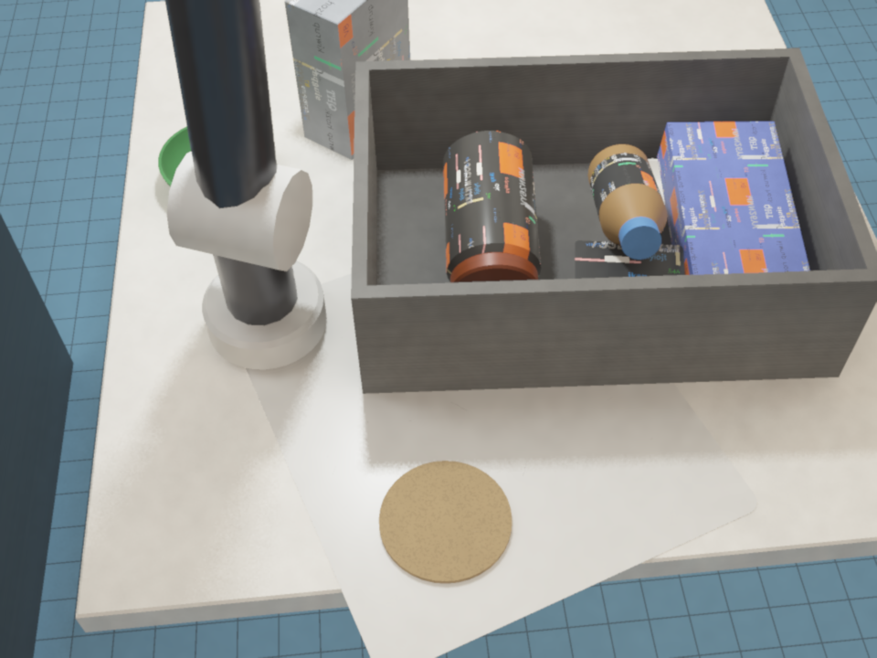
How far does the box at (729, 198) lie from the point of view of this shot?
Answer:
85.3 cm
From the camera, how far is point (481, 304)?
Answer:
76.0 cm
Where along the depth axis is the coaster at (445, 522), counting from the camera?
Answer:
77.1 cm
